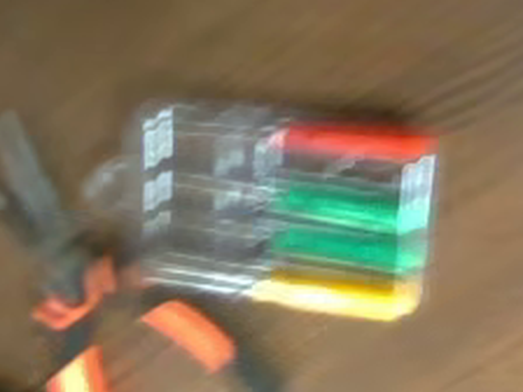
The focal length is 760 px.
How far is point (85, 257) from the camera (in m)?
0.321
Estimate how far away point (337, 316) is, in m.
0.301
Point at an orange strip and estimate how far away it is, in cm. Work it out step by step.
Pixel: (173, 318)
Edges: (159, 307), (229, 360)
Size in the image = √((229 - 159)² + (360 - 307)²) = 88 px
Real size ≈ 3.7 cm
Distance = focal length · real size / size in the image = 760 · 3.7 / 88 = 32.0 cm
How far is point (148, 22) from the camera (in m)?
0.296
